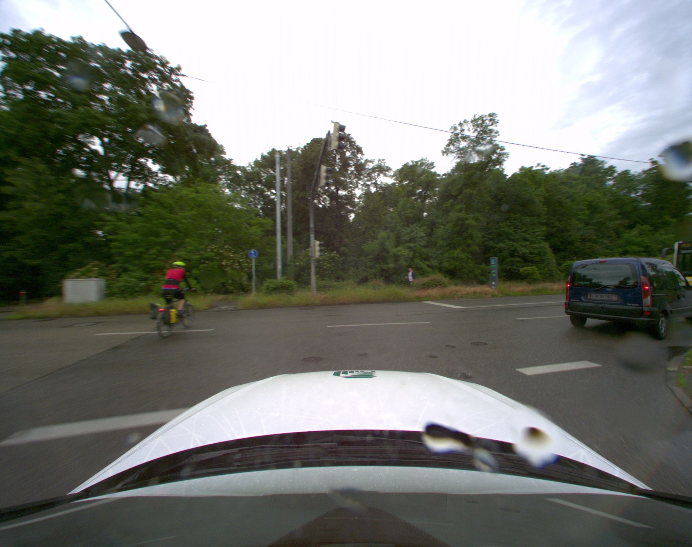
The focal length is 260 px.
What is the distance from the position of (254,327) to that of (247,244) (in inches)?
526

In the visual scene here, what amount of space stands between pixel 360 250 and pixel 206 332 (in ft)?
61.5

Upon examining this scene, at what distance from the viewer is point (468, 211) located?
863 inches

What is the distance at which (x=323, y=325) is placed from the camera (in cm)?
740

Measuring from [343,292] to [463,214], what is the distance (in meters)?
13.4

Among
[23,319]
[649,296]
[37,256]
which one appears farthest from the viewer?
[37,256]

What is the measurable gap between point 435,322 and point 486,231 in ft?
66.1

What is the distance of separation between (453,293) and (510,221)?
61.7 ft

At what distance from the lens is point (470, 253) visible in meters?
21.1

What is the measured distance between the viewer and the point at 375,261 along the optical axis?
21.0m

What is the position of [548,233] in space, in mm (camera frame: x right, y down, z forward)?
(21342, -4126, 27956)

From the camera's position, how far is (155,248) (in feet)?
52.6

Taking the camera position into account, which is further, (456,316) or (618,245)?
(618,245)

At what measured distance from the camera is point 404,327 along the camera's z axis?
697 centimetres

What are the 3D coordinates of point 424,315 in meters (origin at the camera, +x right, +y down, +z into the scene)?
(2.51, 1.44, 8.79)

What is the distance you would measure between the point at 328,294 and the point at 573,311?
30.6 ft

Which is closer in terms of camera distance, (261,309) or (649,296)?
(649,296)

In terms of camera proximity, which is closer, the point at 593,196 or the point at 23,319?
the point at 23,319

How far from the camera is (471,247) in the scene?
21.2m

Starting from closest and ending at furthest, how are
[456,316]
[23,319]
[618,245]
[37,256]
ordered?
1. [456,316]
2. [23,319]
3. [37,256]
4. [618,245]

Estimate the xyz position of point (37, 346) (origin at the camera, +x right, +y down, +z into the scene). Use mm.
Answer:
(-6885, 1621, 5691)

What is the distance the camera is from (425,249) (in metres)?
22.5

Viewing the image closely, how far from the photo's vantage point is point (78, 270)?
1616 centimetres
